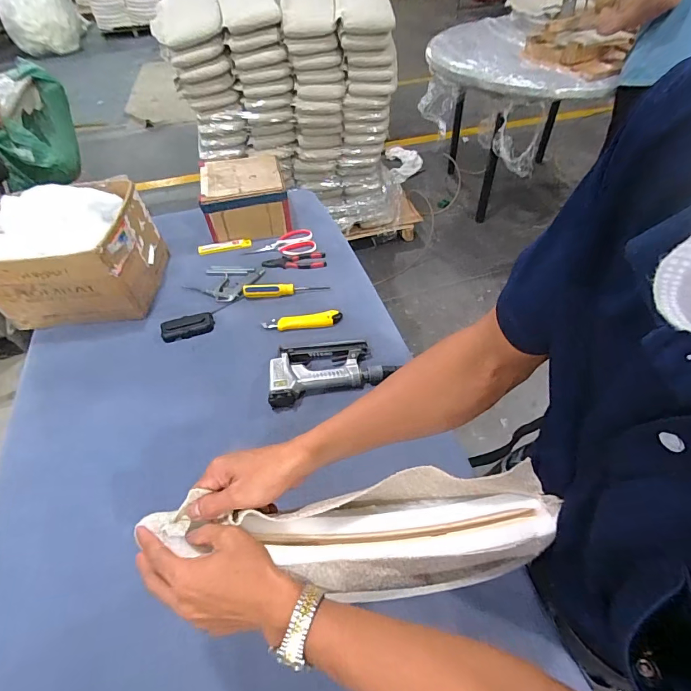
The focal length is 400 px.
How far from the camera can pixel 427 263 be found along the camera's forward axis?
2221 millimetres

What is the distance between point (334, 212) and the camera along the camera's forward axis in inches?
82.00

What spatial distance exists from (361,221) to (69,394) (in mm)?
1680

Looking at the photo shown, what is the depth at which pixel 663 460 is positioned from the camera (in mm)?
214

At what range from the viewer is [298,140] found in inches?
70.50

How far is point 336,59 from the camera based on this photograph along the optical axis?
1554 millimetres

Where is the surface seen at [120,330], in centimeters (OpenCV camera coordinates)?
(-49.3, -3.2, 88.5)

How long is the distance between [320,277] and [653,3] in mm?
1435

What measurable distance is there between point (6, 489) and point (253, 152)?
5.275ft

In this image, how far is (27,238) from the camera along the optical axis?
2.681 ft

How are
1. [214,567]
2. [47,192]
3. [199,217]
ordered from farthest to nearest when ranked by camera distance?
[199,217]
[47,192]
[214,567]

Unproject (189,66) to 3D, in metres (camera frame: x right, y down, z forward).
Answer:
(-0.589, -1.052, 1.523)

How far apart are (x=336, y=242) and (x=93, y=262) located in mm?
568

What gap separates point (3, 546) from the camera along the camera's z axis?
1.976 ft

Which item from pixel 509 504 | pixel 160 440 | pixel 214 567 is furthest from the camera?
pixel 160 440

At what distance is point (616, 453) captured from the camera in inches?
9.89

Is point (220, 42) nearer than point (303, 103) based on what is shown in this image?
Yes

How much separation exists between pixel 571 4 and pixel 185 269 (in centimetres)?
195.2

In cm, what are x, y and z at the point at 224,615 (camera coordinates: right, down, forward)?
(-10.2, 22.7, 34.0)

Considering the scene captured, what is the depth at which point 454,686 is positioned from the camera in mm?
279

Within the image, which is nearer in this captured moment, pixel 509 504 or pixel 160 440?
pixel 509 504

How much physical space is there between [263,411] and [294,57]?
1465 mm
